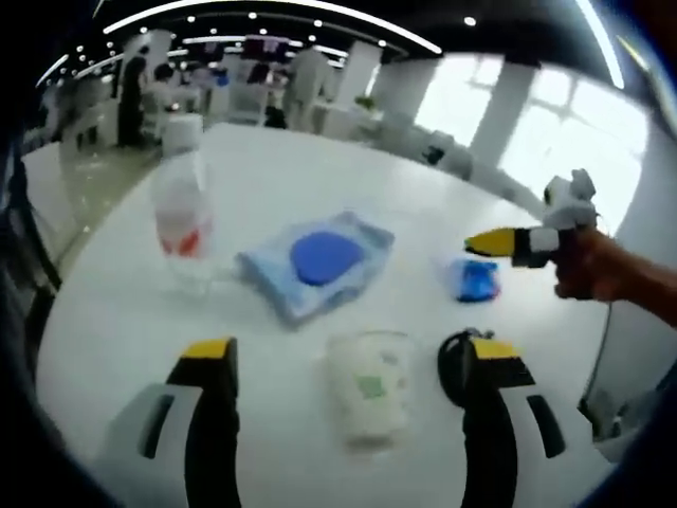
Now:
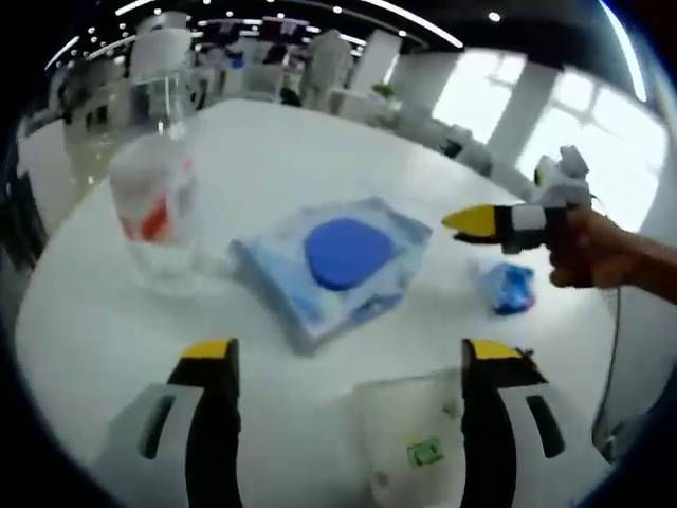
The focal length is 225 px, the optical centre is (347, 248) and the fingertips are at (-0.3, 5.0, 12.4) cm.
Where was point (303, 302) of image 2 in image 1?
[290, 294]
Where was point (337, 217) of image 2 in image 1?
[317, 230]
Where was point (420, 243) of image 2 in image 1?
[383, 248]
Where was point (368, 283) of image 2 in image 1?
[340, 279]
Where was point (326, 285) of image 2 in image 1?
[307, 282]
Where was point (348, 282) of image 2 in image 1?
[324, 279]
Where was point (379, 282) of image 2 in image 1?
[348, 277]
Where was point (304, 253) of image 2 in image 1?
[290, 259]
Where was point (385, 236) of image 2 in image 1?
[354, 244]
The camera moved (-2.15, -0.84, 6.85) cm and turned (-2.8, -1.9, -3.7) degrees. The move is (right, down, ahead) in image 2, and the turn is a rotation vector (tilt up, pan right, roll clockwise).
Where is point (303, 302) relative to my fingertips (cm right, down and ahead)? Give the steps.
In image 1: (290, 294)
Lens distortion: small
Corrected for the turn = (290, 294) rotated by (2.8, 1.9, 3.7) degrees = (296, 279)
Parallax in y = 279 - 302 = -23 px
Pixels from centre = 279 - 248 = 31 px
Depth = (focal length * move down - pixels from centre * move ahead) / parallax = (225 * (-0.84) - 31 * 6.85) / (-23) = (-189 - 212.35) / (-23) = -401.35 / (-23) = 17.4 cm
Right of the camera ~ -3.5 cm
Down from the camera ~ 4.3 cm
From the fingertips = (right, down, depth) - fingertips = (-3.5, 4.3, 17.4) - (-0.3, 5.0, 12.4) = (-3.2, -0.7, 5.0) cm
Between the fingers? no
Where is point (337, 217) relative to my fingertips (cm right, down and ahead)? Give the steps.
In image 1: (317, 230)
Lens distortion: too large to triangulate
Depth ~ 25.1 cm
Right of the camera = (x - centre x) * depth / focal length = (337 - 347) * 25.1 / 225 = -1.1 cm
Down from the camera = (y - centre y) * depth / focal length = (217 - 248) * 25.1 / 225 = -3.5 cm
From the fingertips = (right, down, depth) - fingertips = (-1.1, -3.5, 25.1) - (-0.3, 5.0, 12.4) = (-0.8, -8.5, 12.7) cm
Between the fingers? no
